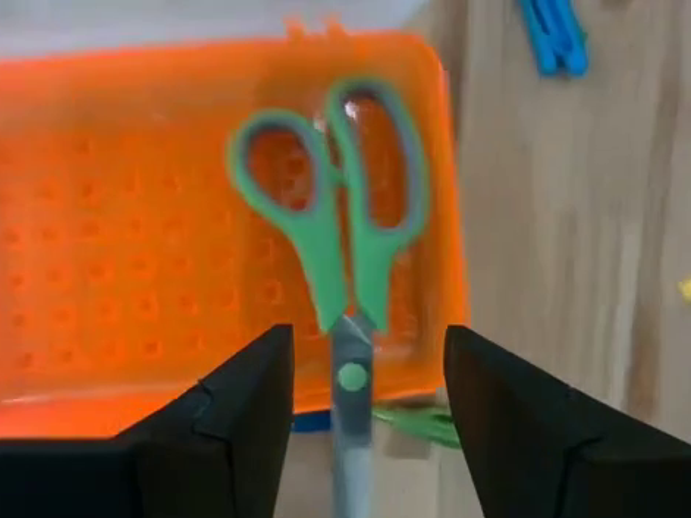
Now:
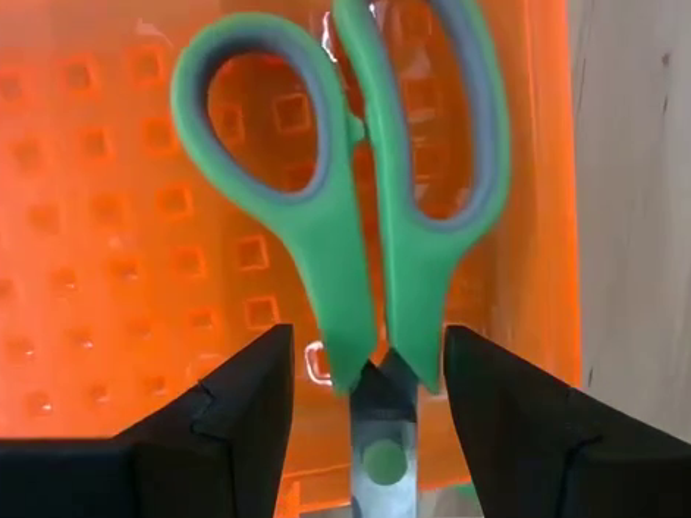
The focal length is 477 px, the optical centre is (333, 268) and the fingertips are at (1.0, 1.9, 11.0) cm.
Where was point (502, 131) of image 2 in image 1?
[421, 179]
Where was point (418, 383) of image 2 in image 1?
[369, 331]
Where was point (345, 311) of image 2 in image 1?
[327, 280]
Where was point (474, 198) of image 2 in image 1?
[407, 215]
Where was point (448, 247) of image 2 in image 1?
[391, 243]
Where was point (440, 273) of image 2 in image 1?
[386, 260]
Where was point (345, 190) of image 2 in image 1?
[329, 210]
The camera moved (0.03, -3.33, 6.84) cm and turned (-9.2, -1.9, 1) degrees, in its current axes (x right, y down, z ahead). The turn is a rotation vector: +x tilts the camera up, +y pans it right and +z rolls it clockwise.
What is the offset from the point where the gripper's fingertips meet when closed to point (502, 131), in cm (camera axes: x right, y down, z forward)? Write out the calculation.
In image 1: (421, 179)
Lens distortion: small
With the camera's turn undone = (421, 179) rotated by (9.2, 1.9, -1) degrees = (440, 94)
Parallax in x = 440 - 502 = -62 px
Pixels from centre = 440 - 333 = 107 px
Depth = (focal length * move right - pixels from centre * move ahead) / parallax = (477 * 0.03 - 107 * 6.84) / (-62) = (14.31 - 731.88) / (-62) = -717.57 / (-62) = 11.6 cm
Right of the camera = (x - centre x) * depth / focal length = (502 - 333) * 11.6 / 477 = 4.1 cm
Down from the camera = (y - centre y) * depth / focal length = (131 - 268) * 11.6 / 477 = -3.3 cm
From the fingertips = (right, down, depth) - fingertips = (4.1, -3.3, 11.6) - (1.0, 1.9, 11.0) = (3.1, -5.2, 0.6) cm
Would the fingertips close on that exact spot? no
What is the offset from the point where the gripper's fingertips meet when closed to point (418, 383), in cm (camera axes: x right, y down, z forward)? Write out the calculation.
In image 1: (369, 331)
Lens distortion: small
With the camera's turn undone = (369, 331) rotated by (9.2, 1.9, -1) degrees = (385, 253)
Parallax in y = 253 - 383 = -130 px
Pixels from centre = 253 - 268 = -15 px
Depth = (focal length * move down - pixels from centre * move ahead) / parallax = (477 * (-3.33) - (-15) * 6.84) / (-130) = (-1588.41 - (-102.6)) / (-130) = -1485.81 / (-130) = 11.4 cm
Right of the camera = (x - centre x) * depth / focal length = (418 - 333) * 11.4 / 477 = 2.0 cm
Down from the camera = (y - centre y) * depth / focal length = (383 - 268) * 11.4 / 477 = 2.7 cm
From the fingertips = (right, down, depth) - fingertips = (2.0, 2.7, 11.4) - (1.0, 1.9, 11.0) = (1.0, 0.8, 0.4) cm
Would the fingertips close on that exact spot? maybe
